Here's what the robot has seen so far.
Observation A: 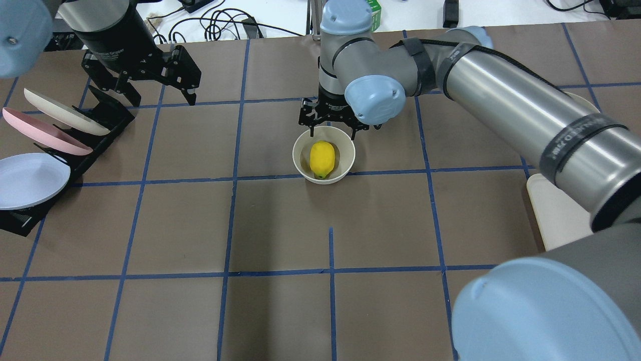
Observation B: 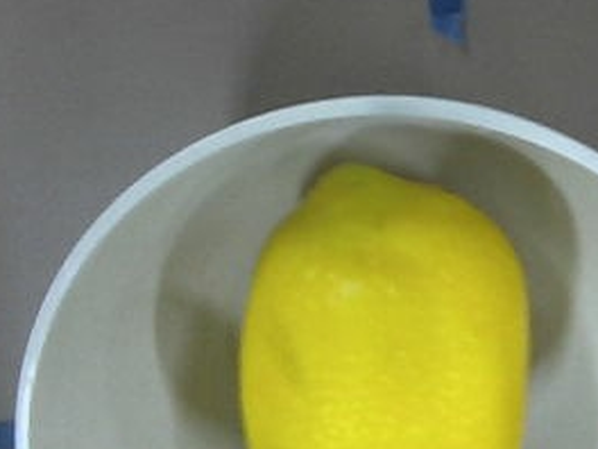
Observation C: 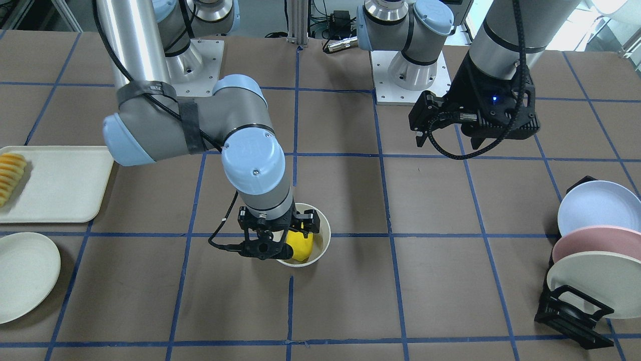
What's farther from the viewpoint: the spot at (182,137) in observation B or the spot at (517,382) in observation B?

Of the spot at (182,137) in observation B and the spot at (517,382) in observation B, the camera is farther from the spot at (182,137) in observation B.

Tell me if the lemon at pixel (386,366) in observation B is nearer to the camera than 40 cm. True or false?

True.

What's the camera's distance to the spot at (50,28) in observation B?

The camera sees the spot at (50,28) in observation B at a depth of 27.1 cm.

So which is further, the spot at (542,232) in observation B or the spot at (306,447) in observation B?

Between the spot at (542,232) in observation B and the spot at (306,447) in observation B, the greater distance from the camera belongs to the spot at (542,232) in observation B.

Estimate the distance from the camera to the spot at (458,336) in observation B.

The estimated depth of the spot at (458,336) in observation B from the camera is 21.1 cm.

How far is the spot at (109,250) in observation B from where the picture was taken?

Relative to the camera, the spot at (109,250) in observation B sits at a depth of 21.1 cm.

